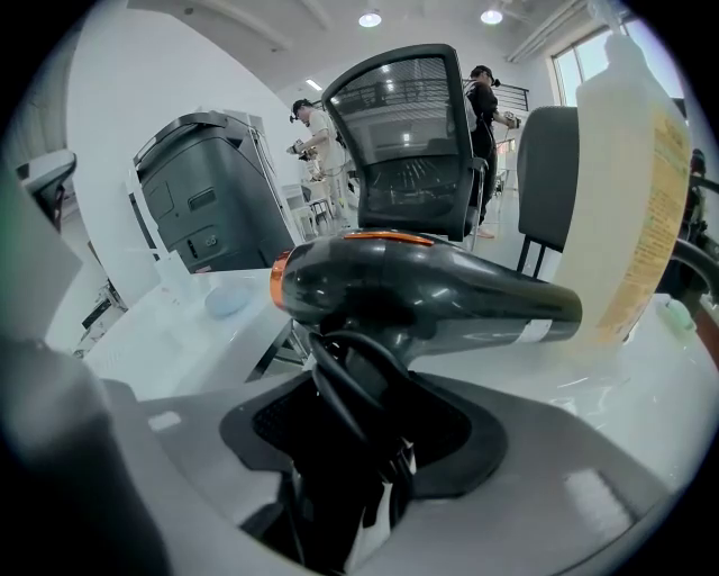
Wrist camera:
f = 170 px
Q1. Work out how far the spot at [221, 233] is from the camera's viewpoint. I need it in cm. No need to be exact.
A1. 52

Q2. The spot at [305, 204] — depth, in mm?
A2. 2234

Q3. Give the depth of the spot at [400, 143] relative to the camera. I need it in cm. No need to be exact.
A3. 46

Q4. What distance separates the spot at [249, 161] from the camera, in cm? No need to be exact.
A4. 53

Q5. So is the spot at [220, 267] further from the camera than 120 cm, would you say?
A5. no

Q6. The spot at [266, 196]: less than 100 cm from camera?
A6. yes

